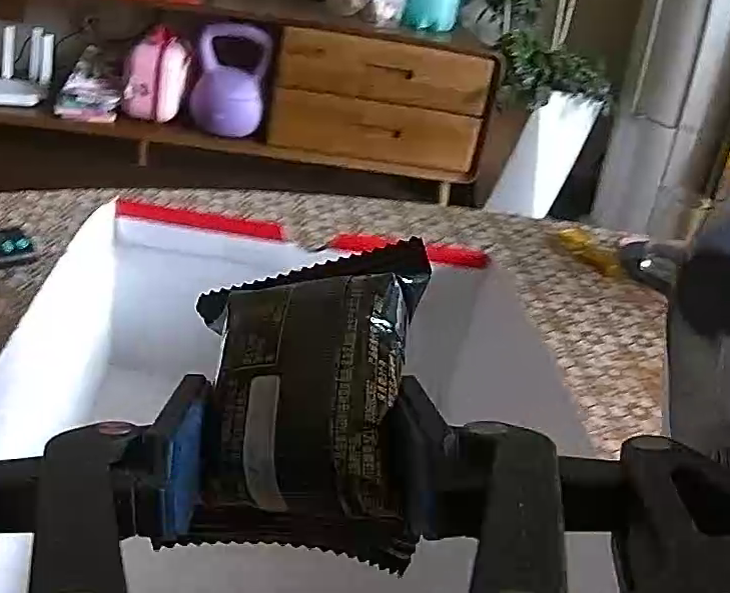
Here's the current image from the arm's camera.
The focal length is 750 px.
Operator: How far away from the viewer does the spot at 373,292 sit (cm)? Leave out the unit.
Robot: 14.5
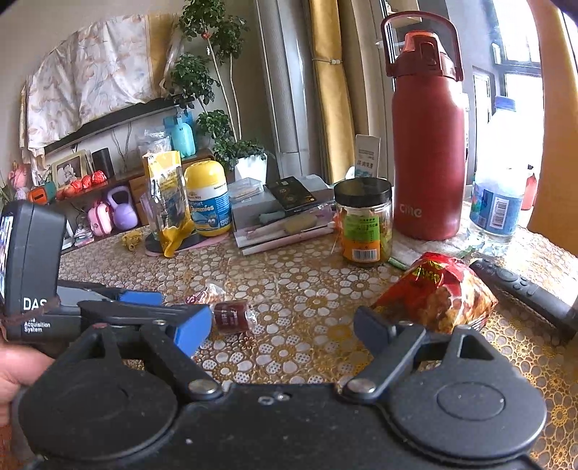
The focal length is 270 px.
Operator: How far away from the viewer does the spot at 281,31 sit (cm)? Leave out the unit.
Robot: 111.8
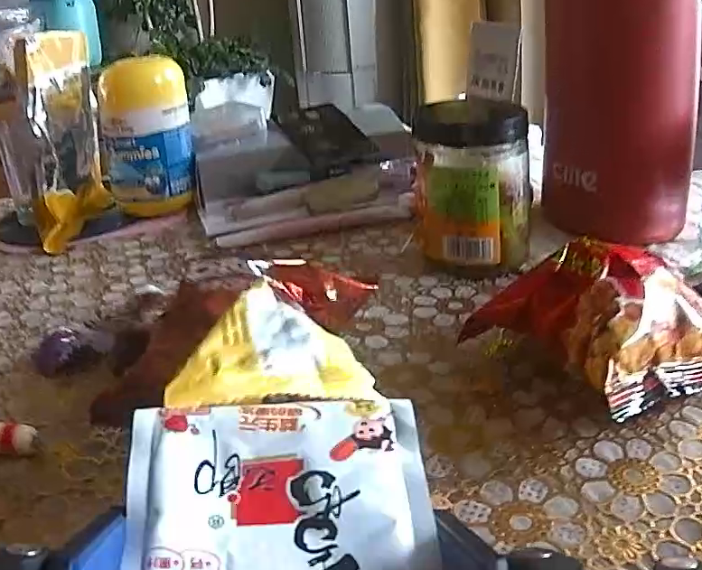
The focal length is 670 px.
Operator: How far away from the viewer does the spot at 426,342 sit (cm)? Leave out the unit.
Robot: 29.7
